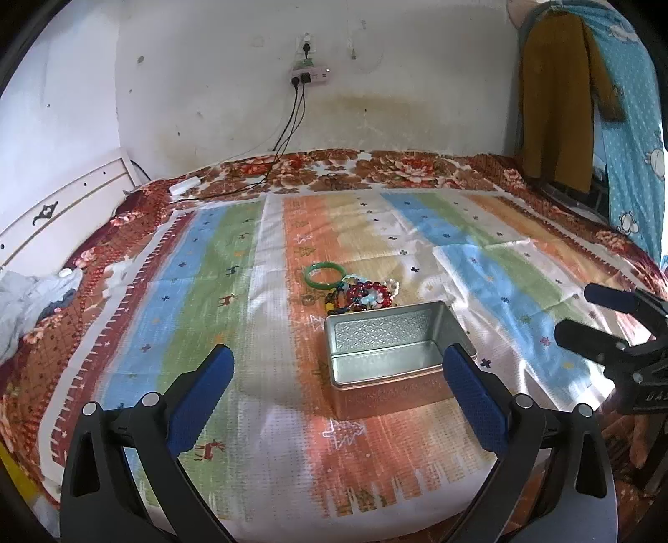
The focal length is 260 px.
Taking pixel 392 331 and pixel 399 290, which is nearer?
pixel 392 331

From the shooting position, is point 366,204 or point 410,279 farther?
point 366,204

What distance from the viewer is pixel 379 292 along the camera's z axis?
0.409 meters

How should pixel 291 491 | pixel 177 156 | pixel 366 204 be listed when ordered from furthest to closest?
pixel 177 156, pixel 366 204, pixel 291 491

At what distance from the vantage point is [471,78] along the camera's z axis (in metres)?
0.895

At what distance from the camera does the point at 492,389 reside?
2.77 inches

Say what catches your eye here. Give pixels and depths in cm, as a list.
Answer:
- empty tin [393,359]: 29.9 cm

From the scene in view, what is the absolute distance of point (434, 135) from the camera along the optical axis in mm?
1079

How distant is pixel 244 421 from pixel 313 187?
2.663 feet

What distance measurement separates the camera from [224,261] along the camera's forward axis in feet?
1.604

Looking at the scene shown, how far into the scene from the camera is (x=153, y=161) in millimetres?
931

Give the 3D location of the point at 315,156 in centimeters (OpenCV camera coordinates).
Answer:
(-10.3, -52.6, 103.9)

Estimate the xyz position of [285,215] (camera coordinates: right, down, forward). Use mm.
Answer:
(-143, -164, 674)

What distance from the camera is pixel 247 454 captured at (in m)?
0.193

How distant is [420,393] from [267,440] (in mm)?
158

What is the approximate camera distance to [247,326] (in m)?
0.345

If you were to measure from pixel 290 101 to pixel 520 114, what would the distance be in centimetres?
116.3

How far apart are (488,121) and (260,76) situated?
1.177 m
